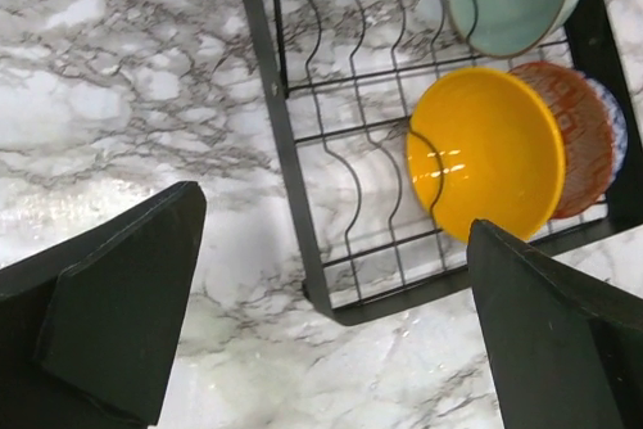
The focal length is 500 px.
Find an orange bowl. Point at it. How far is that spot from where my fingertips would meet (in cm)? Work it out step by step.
Where the fingertips would meet: at (327, 232), depth ≈ 14.9 cm
Orange bowl: at (580, 114), depth ≈ 32.8 cm
Forward = object depth - fingertip depth = 32.8 - 14.9 = 17.9 cm
Right of the fingertips ≈ 15.8 cm
Down from the fingertips ≈ -5.4 cm
Distance = √(forward² + right² + down²) = √(17.9² + 15.8² + (-5.4)²) = 24.5 cm
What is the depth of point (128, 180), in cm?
34.0
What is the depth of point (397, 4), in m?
0.42
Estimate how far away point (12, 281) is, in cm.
8.1
